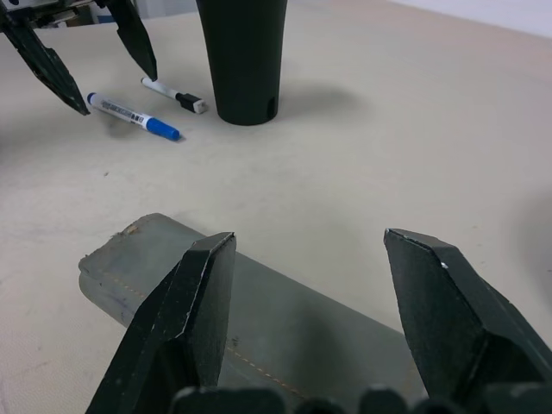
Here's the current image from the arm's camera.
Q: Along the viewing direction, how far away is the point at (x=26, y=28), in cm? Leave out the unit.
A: 22.4
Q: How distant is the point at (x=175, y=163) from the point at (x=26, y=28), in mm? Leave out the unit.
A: 129
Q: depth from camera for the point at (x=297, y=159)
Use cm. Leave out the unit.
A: 27.0
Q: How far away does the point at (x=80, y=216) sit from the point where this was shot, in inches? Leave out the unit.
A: 8.5
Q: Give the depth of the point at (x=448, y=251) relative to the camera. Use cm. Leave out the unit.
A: 7.7
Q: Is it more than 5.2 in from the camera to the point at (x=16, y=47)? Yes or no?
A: yes
